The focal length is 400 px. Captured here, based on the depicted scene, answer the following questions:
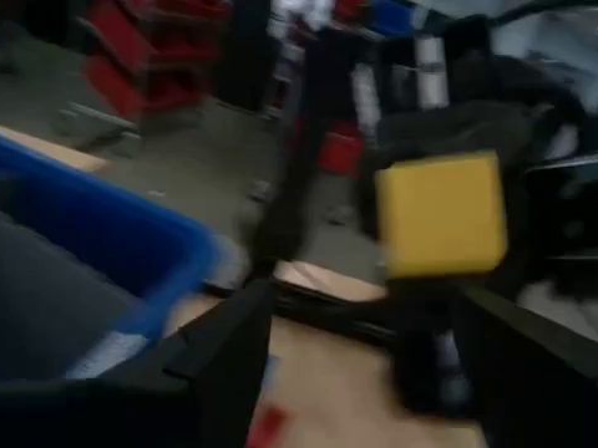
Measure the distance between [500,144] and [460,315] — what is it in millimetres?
102

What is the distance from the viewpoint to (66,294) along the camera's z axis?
0.359 metres

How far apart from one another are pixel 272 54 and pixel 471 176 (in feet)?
11.587

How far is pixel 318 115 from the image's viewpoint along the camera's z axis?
1.638ft

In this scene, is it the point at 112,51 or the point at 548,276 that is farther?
the point at 112,51

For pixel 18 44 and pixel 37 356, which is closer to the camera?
pixel 37 356

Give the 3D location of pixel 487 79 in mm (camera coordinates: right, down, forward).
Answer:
(93, -71, 191)

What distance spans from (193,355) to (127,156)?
3.085 meters

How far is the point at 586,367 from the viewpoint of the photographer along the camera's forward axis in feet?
0.191

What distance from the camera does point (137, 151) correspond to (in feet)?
9.827

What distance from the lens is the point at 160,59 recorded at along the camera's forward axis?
282.5 cm

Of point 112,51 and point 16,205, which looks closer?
point 16,205

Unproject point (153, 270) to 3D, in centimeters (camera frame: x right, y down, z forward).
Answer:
(-14.7, 4.8, 42.2)

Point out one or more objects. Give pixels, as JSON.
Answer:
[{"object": "block", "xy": [442, 214]}]

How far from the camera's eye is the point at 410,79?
0.203 meters

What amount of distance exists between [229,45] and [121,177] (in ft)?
5.035

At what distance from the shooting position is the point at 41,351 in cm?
39.1

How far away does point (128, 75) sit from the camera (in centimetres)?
282.4
